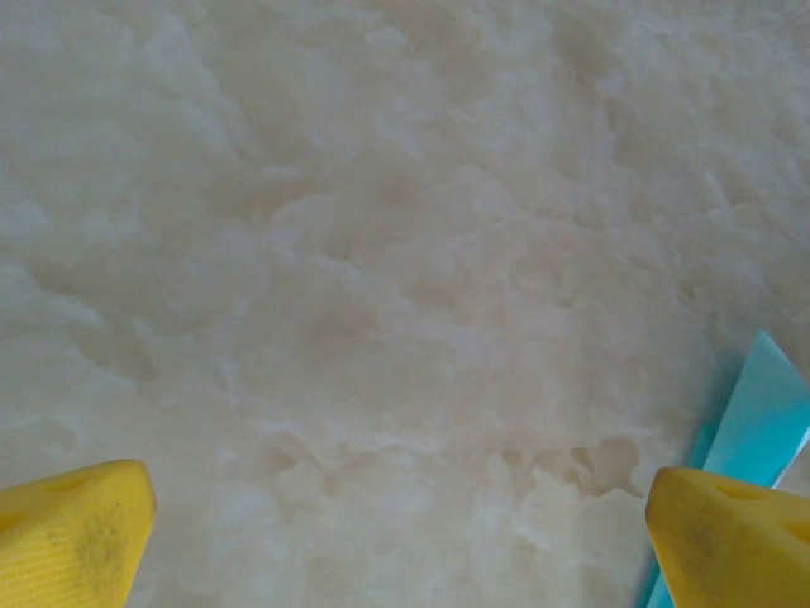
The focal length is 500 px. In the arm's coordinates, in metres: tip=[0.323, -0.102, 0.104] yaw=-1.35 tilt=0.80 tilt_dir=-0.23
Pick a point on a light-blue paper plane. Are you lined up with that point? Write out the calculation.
Light-blue paper plane: pixel (761, 436)
Where the gripper would land if lowered vertically: (293, 462)
Error right in the image: about 0.236 m
Error up in the image: about 0.010 m
Image right, in the arm's axes = (cos(yaw), sin(yaw)) = (cos(-1.35), sin(-1.35)) = (0.219, -0.976)
Image up, in the arm's axes = (-sin(yaw), cos(yaw)) = (0.976, 0.219)
Move = error right * image right + error up * image up = 0.236 * (0.219, -0.976) + 0.010 * (0.976, 0.219) = (0.061, -0.228) m
New position = tip + move = (0.323, -0.102) + (0.061, -0.228) = (0.384, -0.330) m
Distance to move = sqrt(0.061^2 + (-0.228)^2) = 0.236 m
Lined up (within 0.02 m)? 0.236 >= 0.02, so no
